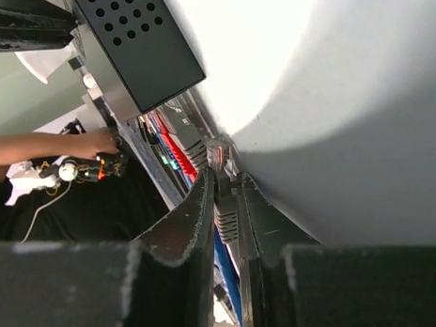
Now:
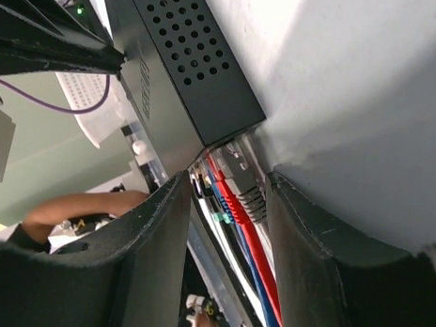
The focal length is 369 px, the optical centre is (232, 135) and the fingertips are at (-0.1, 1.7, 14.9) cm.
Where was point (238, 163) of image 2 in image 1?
[181, 118]
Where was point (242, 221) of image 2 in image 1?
[190, 171]
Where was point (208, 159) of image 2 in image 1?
[150, 114]
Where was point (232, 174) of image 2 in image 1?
[175, 130]
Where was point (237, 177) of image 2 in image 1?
[180, 133]
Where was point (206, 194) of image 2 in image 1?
[152, 143]
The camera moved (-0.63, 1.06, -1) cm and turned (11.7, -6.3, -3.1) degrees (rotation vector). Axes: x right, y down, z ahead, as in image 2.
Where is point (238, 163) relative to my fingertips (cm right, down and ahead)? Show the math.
Same point in image 1: (181, 118)
Lens distortion: small
Without the rotation = (181, 118) rotated by (-11.7, 6.3, 3.1) degrees = (221, 192)
Disparity in y = 192 - 163 = 29 px
Pixels from centre = 192 - 135 = 57 px
Depth = (focal length × move down - pixels from centre × move ahead) / disparity = (369 × 1.06 - 57 × (-1)) / 29 = (391.14 - (-57)) / 29 = 448.14 / 29 = 15.5 cm
Right of the camera = (x - centre x) × depth / focal length = (238 - 232) × 15.5 / 369 = 0.3 cm
Down from the camera = (y - centre y) × depth / focal length = (163 - 135) × 15.5 / 369 = 1.2 cm
Offset = (right, down, depth) - fingertips = (0.3, 1.2, 15.5) - (-0.1, 1.7, 14.9) = (0.4, -0.5, 0.6) cm
Between the fingers? maybe
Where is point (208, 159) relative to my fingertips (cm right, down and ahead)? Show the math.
Same point in image 1: (150, 114)
Lens distortion: small
Without the rotation = (150, 114) rotated by (-11.7, 6.3, 3.1) degrees = (191, 186)
Disparity in y = 186 - 159 = 27 px
Pixels from centre = 186 - 135 = 51 px
Depth = (focal length × move down - pixels from centre × move ahead) / disparity = (369 × 1.06 - 51 × (-1)) / 27 = (391.14 - (-51)) / 27 = 442.14 / 27 = 16.4 cm
Right of the camera = (x - centre x) × depth / focal length = (208 - 232) × 16.4 / 369 = -1.1 cm
Down from the camera = (y - centre y) × depth / focal length = (159 - 135) × 16.4 / 369 = 1.1 cm
Offset = (right, down, depth) - fingertips = (-1.1, 1.1, 16.4) - (-0.1, 1.7, 14.9) = (-1.0, -0.6, 1.5) cm
Between the fingers? maybe
